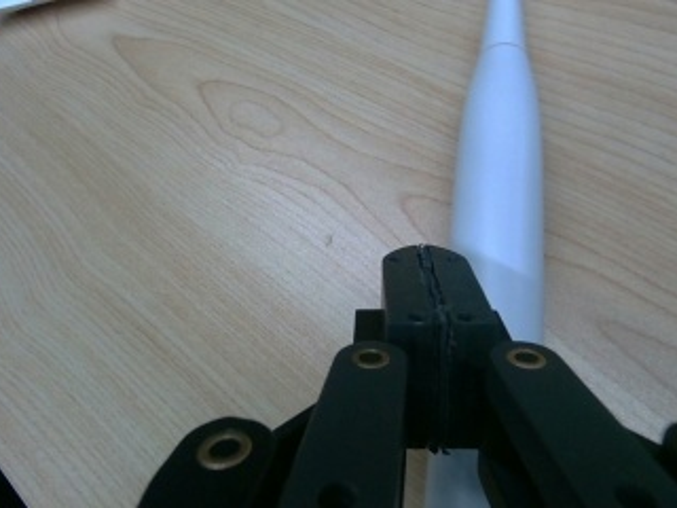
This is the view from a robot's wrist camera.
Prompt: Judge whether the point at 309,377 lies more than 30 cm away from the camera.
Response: No

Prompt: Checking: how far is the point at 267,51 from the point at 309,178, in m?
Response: Approximately 0.065 m

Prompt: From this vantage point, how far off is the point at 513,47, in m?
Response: Approximately 0.152 m

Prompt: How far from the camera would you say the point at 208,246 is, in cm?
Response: Approximately 15.5 cm

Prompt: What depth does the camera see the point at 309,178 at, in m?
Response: Approximately 0.157 m

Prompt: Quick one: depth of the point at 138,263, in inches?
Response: Approximately 6.2 in

